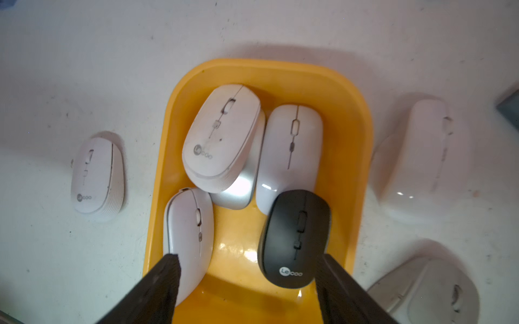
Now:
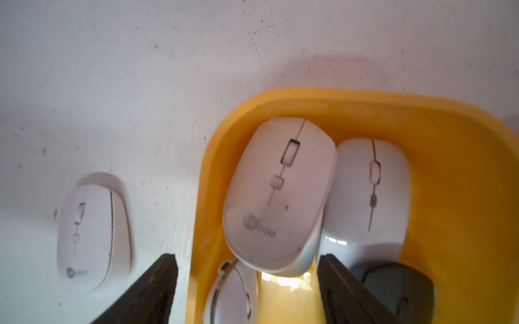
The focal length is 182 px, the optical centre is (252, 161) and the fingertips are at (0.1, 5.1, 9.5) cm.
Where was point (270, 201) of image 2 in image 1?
[210, 136]
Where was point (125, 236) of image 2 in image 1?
[120, 178]
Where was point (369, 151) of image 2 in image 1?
[293, 112]
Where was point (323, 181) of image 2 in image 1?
[247, 124]
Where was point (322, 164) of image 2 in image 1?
[248, 114]
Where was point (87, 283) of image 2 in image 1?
[90, 206]
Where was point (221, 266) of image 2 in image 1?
[181, 189]
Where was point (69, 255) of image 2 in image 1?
[79, 184]
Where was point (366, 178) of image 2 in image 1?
[288, 131]
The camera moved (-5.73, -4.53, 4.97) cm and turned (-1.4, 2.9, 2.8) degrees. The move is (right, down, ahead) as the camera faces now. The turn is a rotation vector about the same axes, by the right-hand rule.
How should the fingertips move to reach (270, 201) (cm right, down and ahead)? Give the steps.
In image 1: (210, 136)
Lens distortion: small
Corrected for the turn = (210, 136) rotated by (1.4, -2.9, -2.8) degrees = (199, 133)
Parallax in x = 199 - 270 = -71 px
Pixels from centre = 199 - 252 = -53 px
Depth = (focal length · move right - pixels from centre · move ahead) / parallax = (182 · (-5.73) - (-53) · 4.97) / (-71) = (-1042.86 - (-263.41)) / (-71) = -779.45 / (-71) = 11.0 cm
Right of the camera ≈ 1.1 cm
Down from the camera ≈ 2.2 cm
From the fingertips = (right, down, depth) - fingertips = (1.1, 2.2, 11.0) - (0.1, 5.1, 9.5) = (1.0, -2.9, 1.5) cm
If I closed now, would that point be between the fingertips? no
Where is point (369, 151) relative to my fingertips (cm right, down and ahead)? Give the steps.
In image 1: (293, 112)
Lens distortion: small
Corrected for the turn = (293, 112) rotated by (1.4, -2.9, -2.8) degrees = (281, 106)
Parallax in x = 281 - 369 = -88 px
Pixels from centre = 281 - 252 = 29 px
Depth = (focal length · move right - pixels from centre · move ahead) / parallax = (182 · (-5.73) - 29 · 4.97) / (-88) = (-1042.86 - 144.13) / (-88) = -1186.99 / (-88) = 13.5 cm
Right of the camera = (x - centre x) · depth / focal length = (369 - 252) · 13.5 / 182 = 8.7 cm
Down from the camera = (y - centre y) · depth / focal length = (151 - 161) · 13.5 / 182 = -0.7 cm
From the fingertips = (right, down, depth) - fingertips = (8.7, -0.7, 13.5) - (0.1, 5.1, 9.5) = (8.6, -5.8, 4.0) cm
If I closed now, would that point be between the fingertips? no
